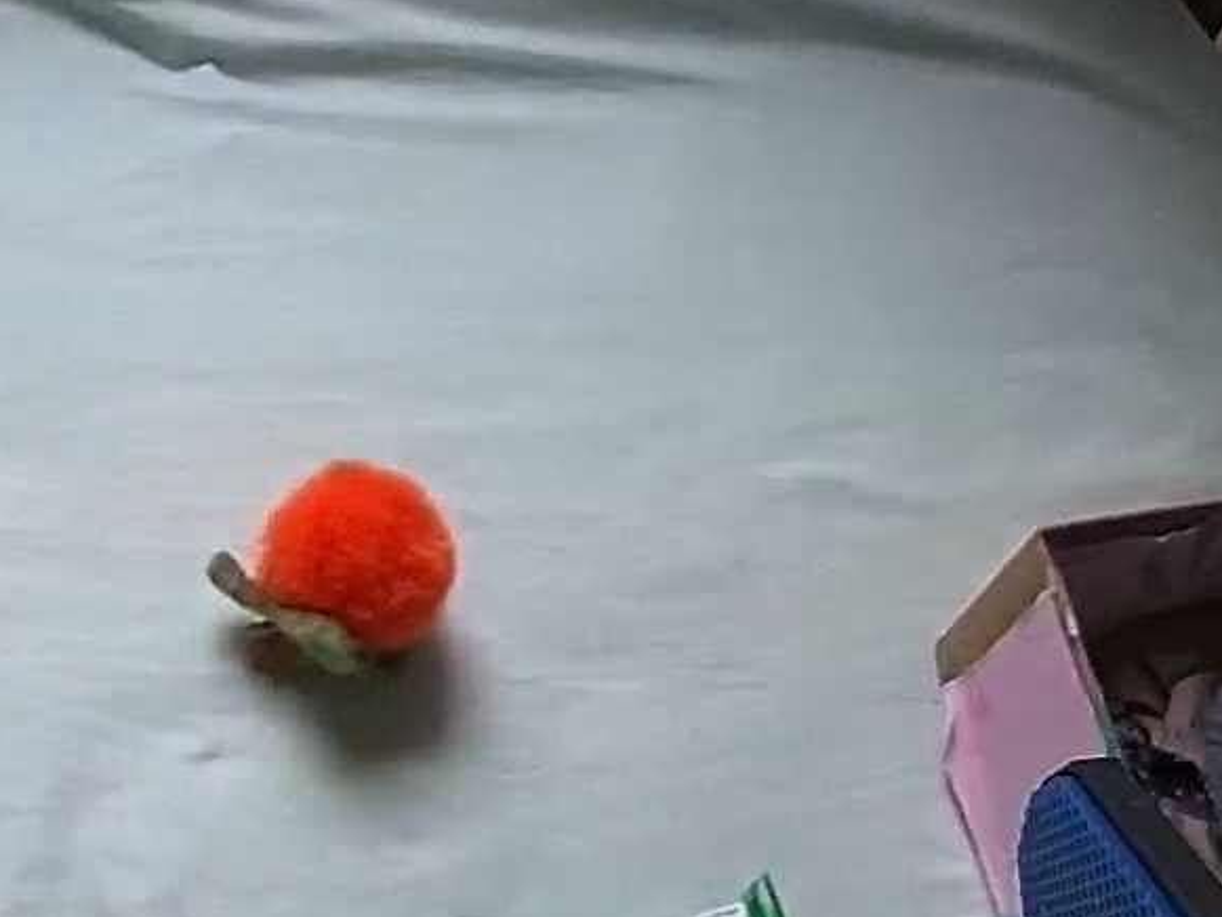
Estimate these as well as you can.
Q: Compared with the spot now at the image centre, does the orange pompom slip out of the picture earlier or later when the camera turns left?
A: later
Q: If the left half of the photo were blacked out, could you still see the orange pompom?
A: no
